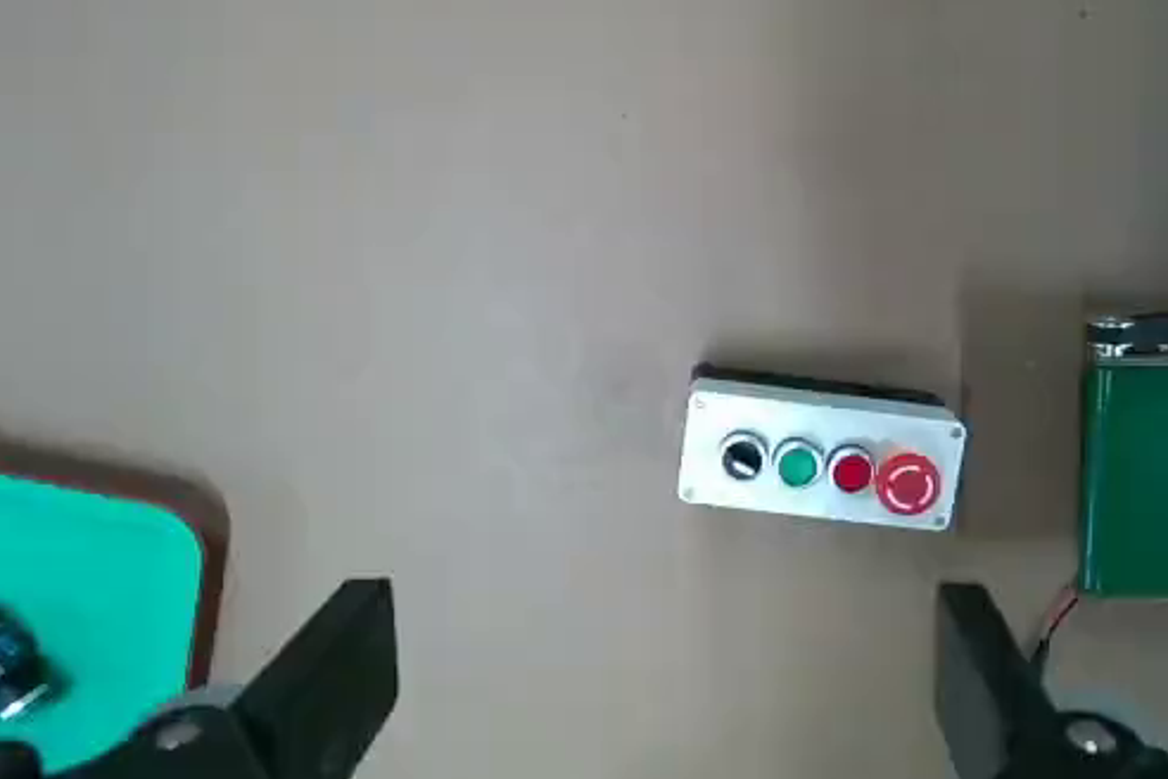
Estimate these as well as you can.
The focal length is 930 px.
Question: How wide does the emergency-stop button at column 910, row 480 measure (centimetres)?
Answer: 3.7

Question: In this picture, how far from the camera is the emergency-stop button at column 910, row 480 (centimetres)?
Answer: 54.6

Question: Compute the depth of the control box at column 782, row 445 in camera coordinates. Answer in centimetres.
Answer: 55.7

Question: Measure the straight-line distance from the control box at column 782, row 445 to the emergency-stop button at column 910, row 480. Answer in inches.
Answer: 3.1

